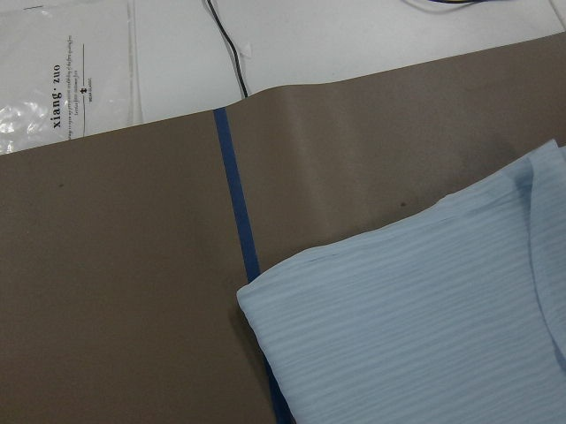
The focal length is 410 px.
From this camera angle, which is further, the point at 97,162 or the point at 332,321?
the point at 97,162

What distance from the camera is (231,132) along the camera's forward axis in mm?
334

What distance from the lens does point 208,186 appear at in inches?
12.64

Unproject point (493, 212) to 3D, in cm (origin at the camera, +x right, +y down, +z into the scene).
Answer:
(15.7, -0.1, 30.6)

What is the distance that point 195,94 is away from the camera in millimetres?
458

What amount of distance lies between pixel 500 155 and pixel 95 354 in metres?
0.335

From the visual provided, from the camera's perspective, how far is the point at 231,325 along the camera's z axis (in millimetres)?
290

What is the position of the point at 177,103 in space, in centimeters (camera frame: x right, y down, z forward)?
(-11.7, -12.3, 45.5)

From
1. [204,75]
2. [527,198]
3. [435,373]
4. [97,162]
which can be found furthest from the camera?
[204,75]

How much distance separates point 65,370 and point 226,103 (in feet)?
0.985

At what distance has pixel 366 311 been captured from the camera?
0.947 feet

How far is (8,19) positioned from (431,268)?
0.554 metres

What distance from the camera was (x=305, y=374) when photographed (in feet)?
0.908

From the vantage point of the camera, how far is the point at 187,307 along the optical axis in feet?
0.965

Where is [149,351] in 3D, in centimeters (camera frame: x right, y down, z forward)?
(-9.3, 9.5, 28.6)

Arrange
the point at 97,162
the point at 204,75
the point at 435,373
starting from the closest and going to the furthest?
the point at 435,373, the point at 97,162, the point at 204,75

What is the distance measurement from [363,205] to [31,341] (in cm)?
26.0

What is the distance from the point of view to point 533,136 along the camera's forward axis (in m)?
0.325

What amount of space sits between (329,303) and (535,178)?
0.180 metres

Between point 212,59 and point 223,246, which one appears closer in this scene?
point 223,246

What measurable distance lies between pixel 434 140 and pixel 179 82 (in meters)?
0.288

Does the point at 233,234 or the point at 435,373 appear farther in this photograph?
the point at 233,234

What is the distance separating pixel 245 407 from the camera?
273mm
